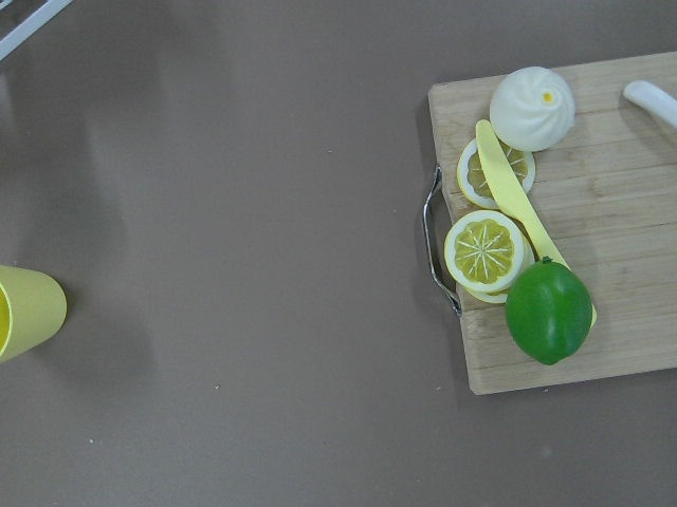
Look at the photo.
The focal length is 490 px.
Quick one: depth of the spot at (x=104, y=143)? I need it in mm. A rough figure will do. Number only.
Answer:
391
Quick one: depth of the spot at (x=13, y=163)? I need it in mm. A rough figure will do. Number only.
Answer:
391
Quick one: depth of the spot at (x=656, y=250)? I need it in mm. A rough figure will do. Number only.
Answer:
372
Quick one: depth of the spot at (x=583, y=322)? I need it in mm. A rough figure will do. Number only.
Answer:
327
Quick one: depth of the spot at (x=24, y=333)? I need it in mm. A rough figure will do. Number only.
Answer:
329
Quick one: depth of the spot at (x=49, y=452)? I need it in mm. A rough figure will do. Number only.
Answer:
388
